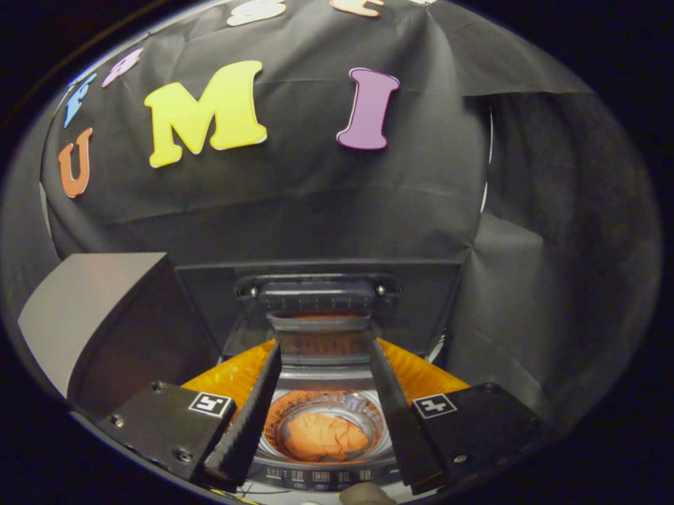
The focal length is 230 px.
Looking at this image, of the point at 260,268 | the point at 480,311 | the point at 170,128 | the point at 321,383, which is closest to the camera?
the point at 260,268

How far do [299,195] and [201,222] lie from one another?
29.7cm

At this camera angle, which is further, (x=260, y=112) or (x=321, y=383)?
(x=260, y=112)

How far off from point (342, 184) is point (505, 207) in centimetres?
43.8

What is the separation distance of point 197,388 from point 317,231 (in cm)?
56.2

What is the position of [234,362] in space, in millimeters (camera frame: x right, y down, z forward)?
(-60, 75, 108)

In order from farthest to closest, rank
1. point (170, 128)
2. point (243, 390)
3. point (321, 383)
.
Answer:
1. point (170, 128)
2. point (321, 383)
3. point (243, 390)

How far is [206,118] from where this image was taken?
15.68 inches

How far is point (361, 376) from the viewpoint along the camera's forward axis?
303 millimetres

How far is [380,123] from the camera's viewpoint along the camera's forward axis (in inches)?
18.76

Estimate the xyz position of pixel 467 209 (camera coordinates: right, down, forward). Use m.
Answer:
(0.372, -0.141, 0.554)

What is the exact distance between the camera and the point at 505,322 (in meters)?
0.446

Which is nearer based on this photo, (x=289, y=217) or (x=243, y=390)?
(x=243, y=390)

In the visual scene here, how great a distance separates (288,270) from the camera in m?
0.233

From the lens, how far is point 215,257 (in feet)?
2.021

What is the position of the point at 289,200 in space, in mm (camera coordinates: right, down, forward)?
(-123, -154, 567)

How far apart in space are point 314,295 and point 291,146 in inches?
17.58

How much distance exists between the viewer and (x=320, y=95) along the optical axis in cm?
41.8

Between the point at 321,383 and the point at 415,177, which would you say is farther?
the point at 415,177

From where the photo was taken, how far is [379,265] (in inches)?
9.00

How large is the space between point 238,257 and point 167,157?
1.359 ft

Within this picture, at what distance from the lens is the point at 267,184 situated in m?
0.537

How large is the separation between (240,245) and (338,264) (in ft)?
1.550
